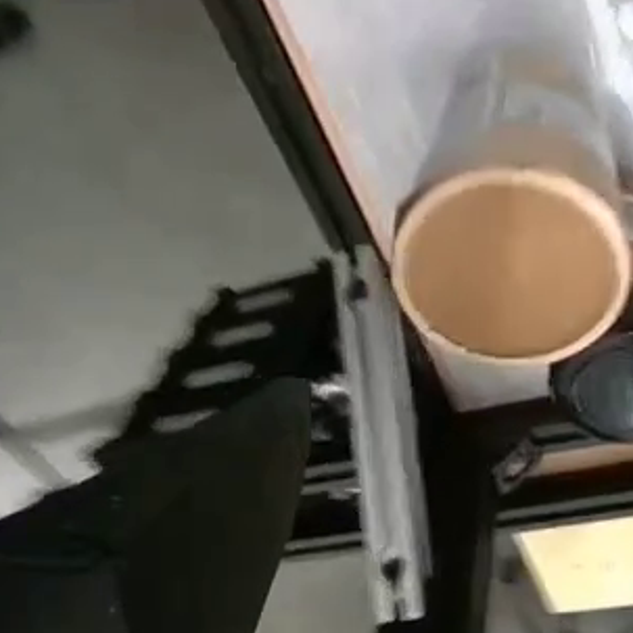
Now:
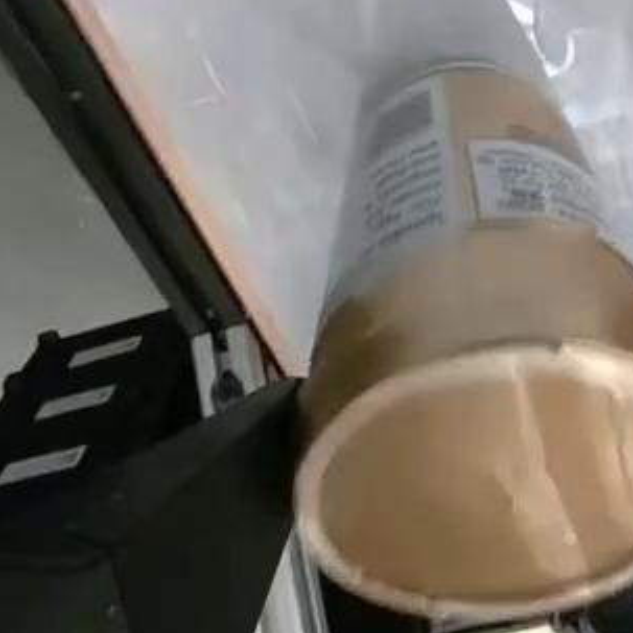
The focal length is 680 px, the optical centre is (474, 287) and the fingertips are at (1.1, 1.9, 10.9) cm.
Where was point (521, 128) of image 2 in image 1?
[552, 84]
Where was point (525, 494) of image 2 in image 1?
[518, 268]
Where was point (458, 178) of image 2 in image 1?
[494, 100]
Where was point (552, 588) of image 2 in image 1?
[540, 348]
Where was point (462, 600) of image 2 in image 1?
[487, 354]
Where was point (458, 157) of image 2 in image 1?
[497, 91]
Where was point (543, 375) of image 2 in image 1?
[515, 183]
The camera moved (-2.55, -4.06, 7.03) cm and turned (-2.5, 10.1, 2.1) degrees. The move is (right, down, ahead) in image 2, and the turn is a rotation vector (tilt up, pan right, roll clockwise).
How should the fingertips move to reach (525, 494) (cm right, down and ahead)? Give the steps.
In image 1: (518, 268)
Lens distortion: small
With the camera's turn undone = (518, 268) rotated by (2.5, -10.1, -2.1) degrees = (396, 239)
Disparity in y = 239 - 494 = -255 px
Pixels from centre = 239 - 287 = -48 px
Depth = (focal length · move down - pixels from centre · move ahead) / disparity = (680 · (-4.06) - (-48) · 7.03) / (-255) = (-2760.8 - (-337.44)) / (-255) = -2423.36 / (-255) = 9.5 cm
Right of the camera = (x - centre x) · depth / focal length = (525 - 474) · 9.5 / 680 = 0.7 cm
Down from the camera = (y - centre y) · depth / focal length = (494 - 287) · 9.5 / 680 = 2.9 cm
From the fingertips = (right, down, depth) - fingertips = (0.7, 2.9, 9.5) - (1.1, 1.9, 10.9) = (-0.4, 1.0, -1.4) cm
Would closing now pinch that exact spot? yes
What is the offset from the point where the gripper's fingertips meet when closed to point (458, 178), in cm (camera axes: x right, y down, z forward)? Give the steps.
In image 1: (494, 100)
Lens distortion: small
With the camera's turn undone = (494, 100) rotated by (2.5, -10.1, -2.1) degrees = (365, 67)
Disparity in y = 67 - 178 = -111 px
Pixels from centre = 67 - 287 = -220 px
Depth = (focal length · move down - pixels from centre · move ahead) / disparity = (680 · (-4.06) - (-220) · 7.03) / (-111) = (-2760.8 - (-1546.6)) / (-111) = -1214.2 / (-111) = 10.9 cm
Right of the camera = (x - centre x) · depth / focal length = (458 - 474) · 10.9 / 680 = -0.3 cm
Down from the camera = (y - centre y) · depth / focal length = (178 - 287) · 10.9 / 680 = -1.7 cm
From the fingertips = (right, down, depth) - fingertips = (-0.3, -1.7, 10.9) - (1.1, 1.9, 10.9) = (-1.4, -3.6, 0.0) cm
Would closing now pinch that exact spot? no
